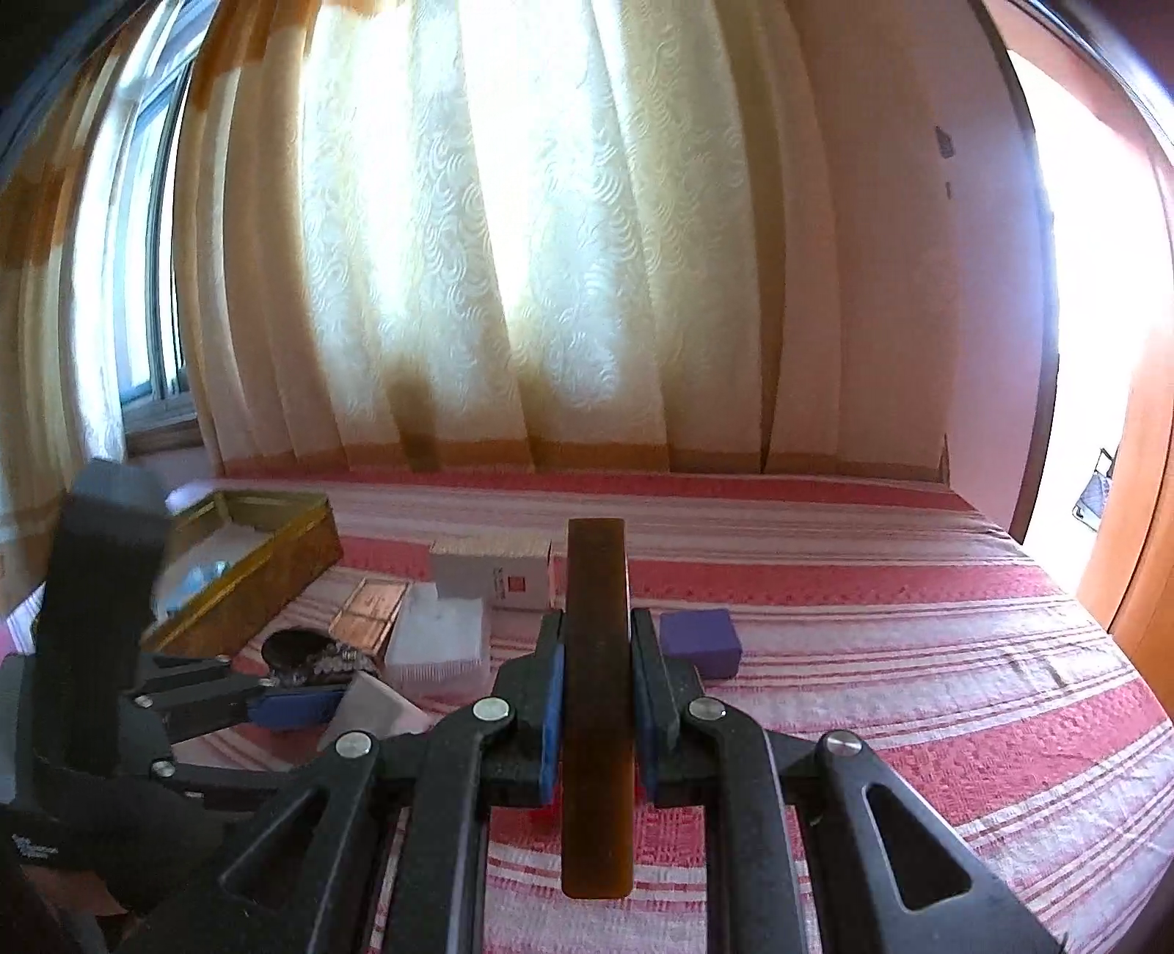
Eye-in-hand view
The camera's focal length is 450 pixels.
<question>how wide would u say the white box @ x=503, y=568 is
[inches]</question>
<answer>approximately 1.8 in</answer>
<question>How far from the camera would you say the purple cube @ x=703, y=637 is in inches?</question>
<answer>approximately 8.8 in</answer>
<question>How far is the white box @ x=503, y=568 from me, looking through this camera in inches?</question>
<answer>approximately 10.7 in</answer>
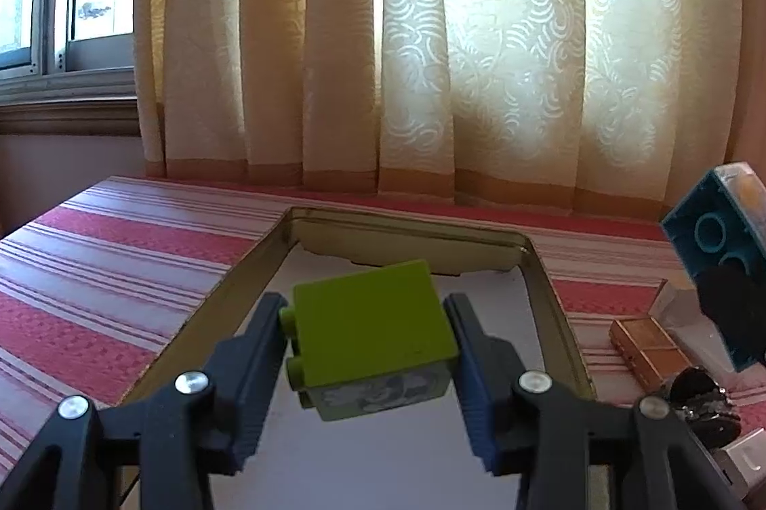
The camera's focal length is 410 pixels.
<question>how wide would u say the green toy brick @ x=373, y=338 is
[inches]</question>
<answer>approximately 1.6 in</answer>
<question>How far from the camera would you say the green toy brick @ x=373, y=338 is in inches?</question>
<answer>approximately 3.8 in</answer>
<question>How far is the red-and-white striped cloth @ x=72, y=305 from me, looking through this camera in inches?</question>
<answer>approximately 10.0 in</answer>
